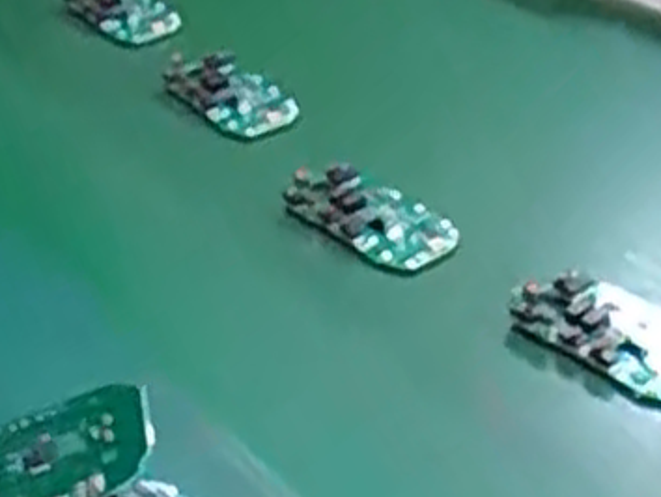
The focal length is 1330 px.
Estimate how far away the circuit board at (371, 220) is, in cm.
64.6
